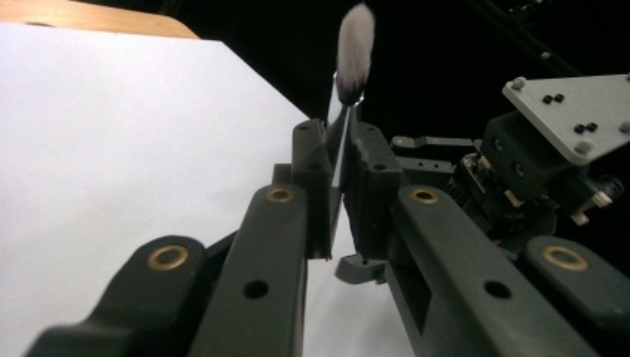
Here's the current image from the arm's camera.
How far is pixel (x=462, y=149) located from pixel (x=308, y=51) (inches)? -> 44.6 in
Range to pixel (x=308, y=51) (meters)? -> 1.240 m
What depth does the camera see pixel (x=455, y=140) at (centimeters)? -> 22.4 cm
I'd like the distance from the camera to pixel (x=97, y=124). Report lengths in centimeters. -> 26.3 cm
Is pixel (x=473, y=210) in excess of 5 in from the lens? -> Yes
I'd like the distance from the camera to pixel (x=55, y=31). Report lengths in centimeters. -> 31.8 cm
